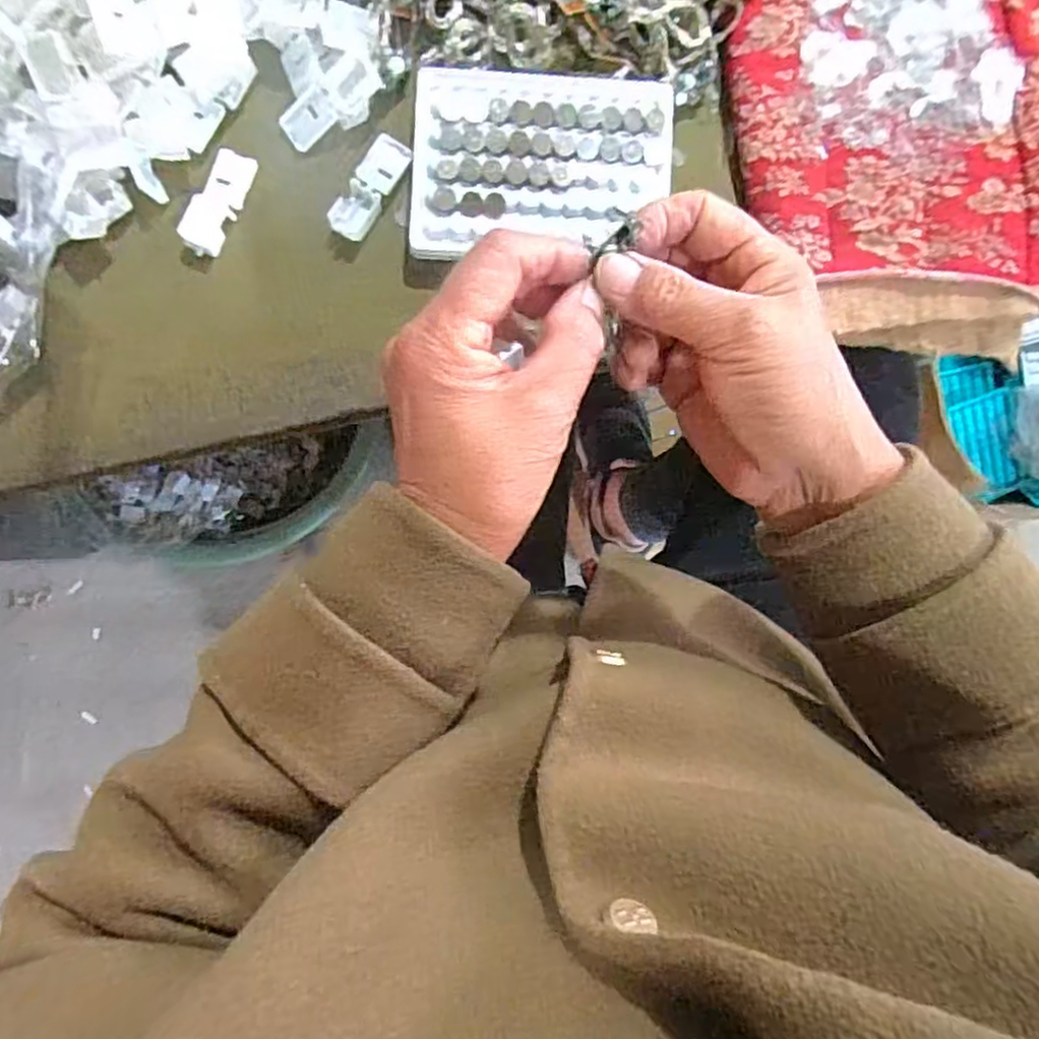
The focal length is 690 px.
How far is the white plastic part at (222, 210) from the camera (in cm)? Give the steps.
Endpoints: (242, 155), (192, 252)
True size ≈ 5.6 cm
Size in the image = √((242 − 192)² + (252 − 155)²) = 109 px
Depth = focal length × true size ÷ size in the image = 690 × 5.6 ÷ 109 = 35.4 cm
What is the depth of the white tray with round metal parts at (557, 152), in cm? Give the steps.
Endpoints: (412, 163), (672, 163)
True size ≈ 13.1 cm
Size in the image = 672 − 412 = 260 px
Depth = focal length × true size ÷ size in the image = 690 × 13.1 ÷ 260 = 34.8 cm
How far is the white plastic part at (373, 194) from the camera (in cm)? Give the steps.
Endpoints: (400, 142), (339, 236)
True size ≈ 5.7 cm
Size in the image = √((400 − 339)² + (236 − 142)²) = 112 px
Depth = focal length × true size ÷ size in the image = 690 × 5.7 ÷ 112 = 35.1 cm
